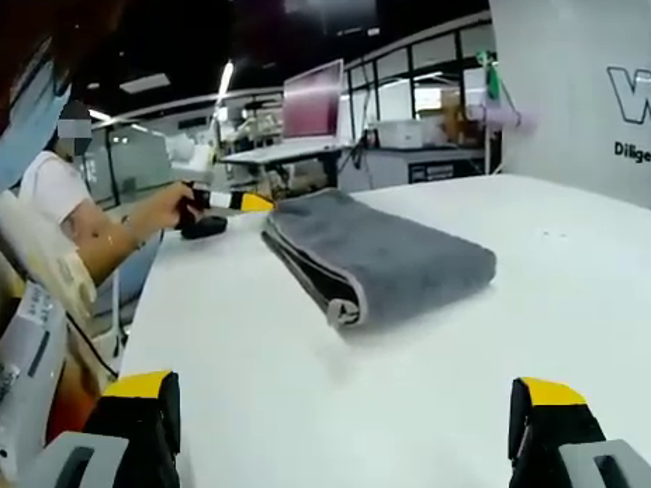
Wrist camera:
### Which is at less depth: the spot at [151, 184] or the towel @ [385, 262]? Tell me briefly.
It looks like the towel @ [385, 262] is nearer.

### Need the farther of the spot at [395, 384] and the spot at [470, 225] from the camera. Tell me briefly.
That would be the spot at [470, 225].

### Can you measure the spot at [380, 446] to the towel @ [385, 262]? No need to be exact. Tell me briefly.
The distance is about 175 mm.

### Find the real distance, not the image one, between the spot at [397, 68] and the spot at [484, 165]. No need to be exact. Tell me briefly.
roughly 3000 mm

### how far away is the spot at [395, 384] from the spot at [494, 376]
No need to be exact. Tell me briefly.
Around 73 mm, point to point.

### What's the camera depth reading for the spot at [484, 165]? No need to be exact. Tell me briefly.
Looks like 2391 mm.

### How far does the spot at [397, 68] lie from the point of view of this shot? No need to be exact. Tell me briefly.
4335 mm or so.

